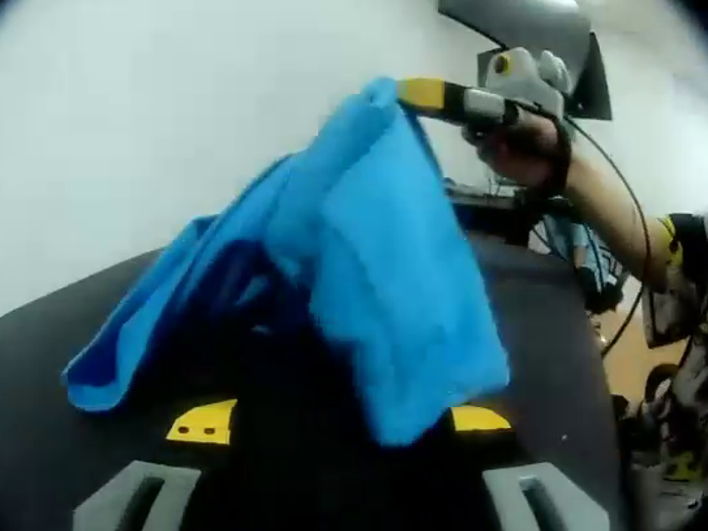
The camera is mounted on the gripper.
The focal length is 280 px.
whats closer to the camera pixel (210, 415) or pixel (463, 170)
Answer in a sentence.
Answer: Pixel (210, 415) is nearer.
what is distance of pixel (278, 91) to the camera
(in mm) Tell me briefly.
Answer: Approximately 649 mm.
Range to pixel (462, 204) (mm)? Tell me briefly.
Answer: Roughly 1120 mm.
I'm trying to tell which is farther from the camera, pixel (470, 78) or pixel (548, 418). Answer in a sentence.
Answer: I'd go with pixel (470, 78).
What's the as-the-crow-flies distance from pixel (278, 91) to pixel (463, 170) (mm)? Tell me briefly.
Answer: Around 1747 mm, point to point.
